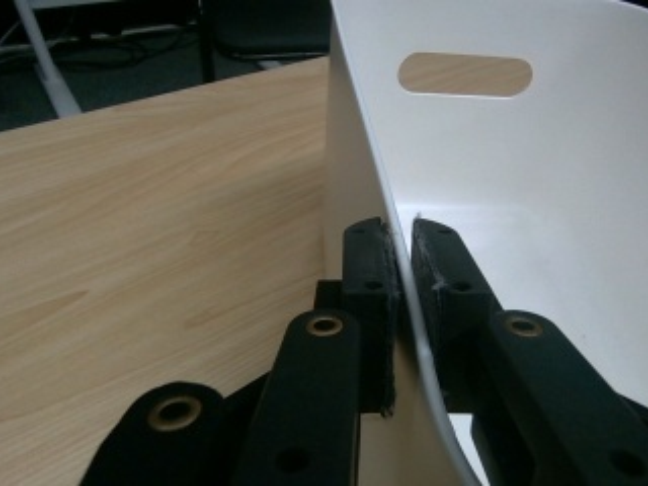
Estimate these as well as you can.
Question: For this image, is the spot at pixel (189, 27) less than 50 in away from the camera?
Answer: no

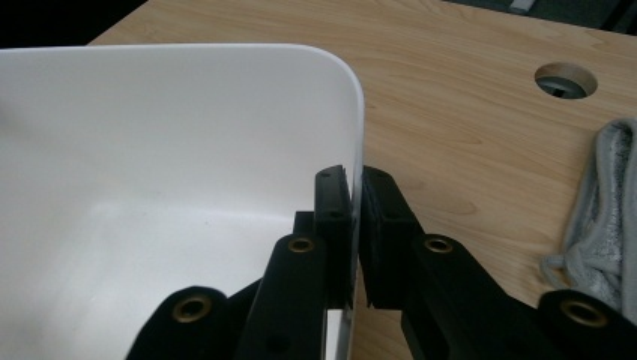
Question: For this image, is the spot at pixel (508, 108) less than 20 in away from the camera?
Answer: yes

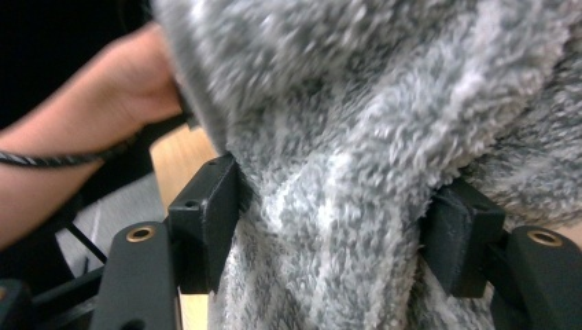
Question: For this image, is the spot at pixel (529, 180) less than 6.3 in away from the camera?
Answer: yes

